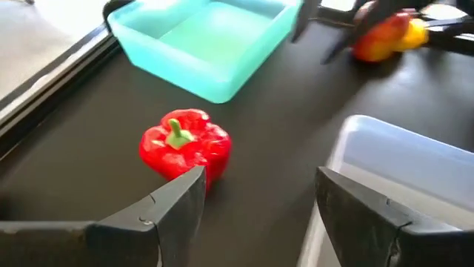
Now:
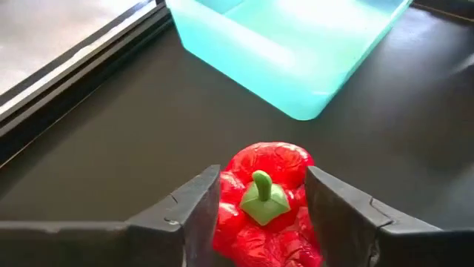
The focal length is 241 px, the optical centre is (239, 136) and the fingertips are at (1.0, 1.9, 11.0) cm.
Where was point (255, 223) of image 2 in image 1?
[174, 149]
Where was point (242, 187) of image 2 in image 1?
[167, 133]
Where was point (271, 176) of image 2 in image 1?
[182, 124]
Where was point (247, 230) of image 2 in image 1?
[168, 153]
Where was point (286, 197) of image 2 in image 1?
[191, 135]
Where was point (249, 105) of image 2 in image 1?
[182, 98]
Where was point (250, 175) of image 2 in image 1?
[169, 127]
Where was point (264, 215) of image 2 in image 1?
[178, 144]
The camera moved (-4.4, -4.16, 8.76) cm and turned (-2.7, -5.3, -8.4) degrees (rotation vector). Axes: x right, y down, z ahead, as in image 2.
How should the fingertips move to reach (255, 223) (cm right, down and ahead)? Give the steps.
Same point in image 1: (174, 149)
Lens distortion: small
Without the rotation = (174, 149) rotated by (2.7, 5.3, 8.4) degrees = (197, 130)
Parallax in y = 130 - 223 = -93 px
Pixels from centre = 130 - 136 = -6 px
Depth = (focal length * move down - pixels from centre * move ahead) / parallax = (241 * (-4.16) - (-6) * 8.76) / (-93) = (-1002.56 - (-52.56)) / (-93) = -950 / (-93) = 10.2 cm
Right of the camera = (x - centre x) * depth / focal length = (255 - 239) * 10.2 / 241 = 0.7 cm
Down from the camera = (y - centre y) * depth / focal length = (223 - 136) * 10.2 / 241 = 3.7 cm
Offset = (right, down, depth) - fingertips = (0.7, 3.7, 10.2) - (1.0, 1.9, 11.0) = (-0.3, 1.8, -0.8) cm
Between the fingers? maybe
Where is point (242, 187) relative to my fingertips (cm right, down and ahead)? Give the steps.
Same point in image 1: (167, 133)
Lens distortion: small
Without the rotation = (167, 133) rotated by (2.7, 5.3, 8.4) degrees = (192, 113)
Parallax in y = 113 - 187 = -74 px
Pixels from centre = 113 - 136 = -23 px
Depth = (focal length * move down - pixels from centre * move ahead) / parallax = (241 * (-4.16) - (-23) * 8.76) / (-74) = (-1002.56 - (-201.48)) / (-74) = -801.08 / (-74) = 10.8 cm
Right of the camera = (x - centre x) * depth / focal length = (242 - 239) * 10.8 / 241 = 0.1 cm
Down from the camera = (y - centre y) * depth / focal length = (187 - 136) * 10.8 / 241 = 2.3 cm
Offset = (right, down, depth) - fingertips = (0.1, 2.3, 10.8) - (1.0, 1.9, 11.0) = (-0.9, 0.4, -0.2) cm
Between the fingers? yes
